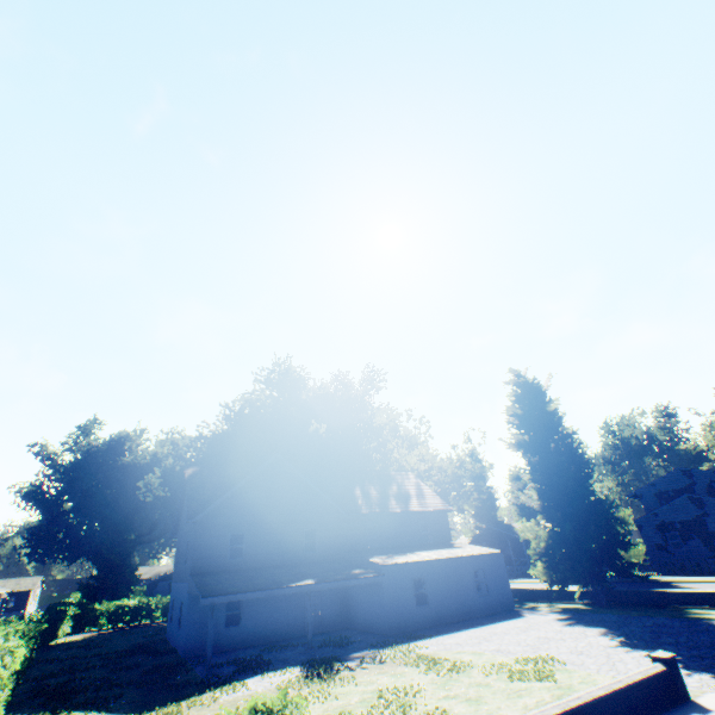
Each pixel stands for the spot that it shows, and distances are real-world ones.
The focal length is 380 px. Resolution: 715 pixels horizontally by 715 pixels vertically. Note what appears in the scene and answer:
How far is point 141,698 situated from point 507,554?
5959 cm

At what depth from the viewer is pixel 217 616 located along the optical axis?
21815 mm

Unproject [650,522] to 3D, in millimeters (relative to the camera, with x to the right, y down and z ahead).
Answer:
(29538, 16948, 38657)

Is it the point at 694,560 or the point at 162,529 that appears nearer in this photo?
the point at 694,560

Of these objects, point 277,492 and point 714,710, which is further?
point 277,492

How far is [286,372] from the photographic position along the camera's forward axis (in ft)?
164

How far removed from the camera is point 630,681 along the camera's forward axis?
881 cm

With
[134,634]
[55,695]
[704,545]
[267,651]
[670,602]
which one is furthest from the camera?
[704,545]

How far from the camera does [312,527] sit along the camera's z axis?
2671 cm

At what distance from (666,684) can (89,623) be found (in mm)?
48343

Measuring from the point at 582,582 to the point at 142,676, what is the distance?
85.1ft

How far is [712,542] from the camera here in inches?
1393

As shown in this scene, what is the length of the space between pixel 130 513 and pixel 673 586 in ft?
222

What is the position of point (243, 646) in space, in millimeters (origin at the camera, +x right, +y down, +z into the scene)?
(-6572, 16813, 21751)

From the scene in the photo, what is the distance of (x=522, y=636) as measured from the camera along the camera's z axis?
17570 mm

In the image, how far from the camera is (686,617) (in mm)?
18124

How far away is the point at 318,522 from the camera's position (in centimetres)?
2706

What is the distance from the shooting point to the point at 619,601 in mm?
23305

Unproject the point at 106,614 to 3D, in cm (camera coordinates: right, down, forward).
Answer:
(-2574, 2660, 3857)

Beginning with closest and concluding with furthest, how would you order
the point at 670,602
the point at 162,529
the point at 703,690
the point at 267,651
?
the point at 703,690 < the point at 267,651 < the point at 670,602 < the point at 162,529

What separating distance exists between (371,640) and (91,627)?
35.6m

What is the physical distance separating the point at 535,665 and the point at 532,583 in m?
32.7

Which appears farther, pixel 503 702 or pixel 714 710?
pixel 503 702
